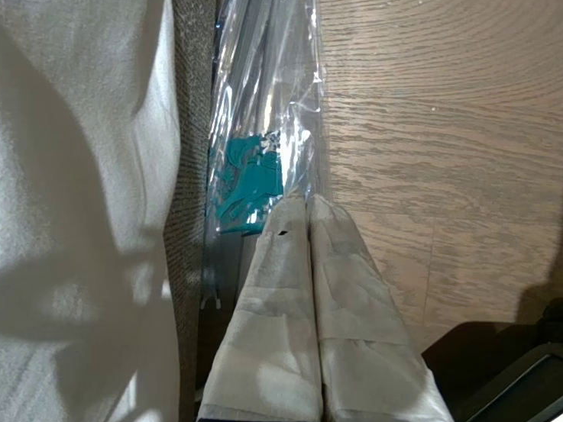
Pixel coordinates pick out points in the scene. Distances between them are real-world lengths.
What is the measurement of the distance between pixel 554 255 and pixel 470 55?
25.1cm

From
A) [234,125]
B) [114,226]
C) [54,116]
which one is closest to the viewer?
[54,116]

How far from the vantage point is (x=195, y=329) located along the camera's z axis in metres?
0.447

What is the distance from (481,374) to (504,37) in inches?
15.43

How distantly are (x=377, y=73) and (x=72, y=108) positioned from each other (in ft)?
1.541

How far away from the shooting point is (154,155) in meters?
0.213

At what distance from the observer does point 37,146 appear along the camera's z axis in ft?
0.395

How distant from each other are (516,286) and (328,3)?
0.392m

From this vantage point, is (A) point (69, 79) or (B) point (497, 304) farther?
(B) point (497, 304)

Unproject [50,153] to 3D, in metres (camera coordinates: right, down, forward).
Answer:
(-0.061, -0.015, 0.128)

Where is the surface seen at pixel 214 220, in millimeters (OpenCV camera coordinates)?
(-68, 11, 490)

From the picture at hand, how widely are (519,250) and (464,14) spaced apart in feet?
0.902

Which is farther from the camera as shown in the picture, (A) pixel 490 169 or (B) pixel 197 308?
(A) pixel 490 169

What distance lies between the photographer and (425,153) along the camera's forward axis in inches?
22.82

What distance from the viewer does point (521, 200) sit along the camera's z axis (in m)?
0.585

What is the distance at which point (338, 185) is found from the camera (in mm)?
580

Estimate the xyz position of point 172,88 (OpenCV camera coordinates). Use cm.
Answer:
(-5.2, -5.7, 23.4)

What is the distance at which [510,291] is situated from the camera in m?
0.593

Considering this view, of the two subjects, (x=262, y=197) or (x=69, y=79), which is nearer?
(x=69, y=79)

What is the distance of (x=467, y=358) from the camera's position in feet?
1.962

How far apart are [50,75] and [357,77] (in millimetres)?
471

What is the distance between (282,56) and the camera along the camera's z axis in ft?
1.702

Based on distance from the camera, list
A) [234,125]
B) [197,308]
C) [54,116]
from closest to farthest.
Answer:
[54,116], [197,308], [234,125]
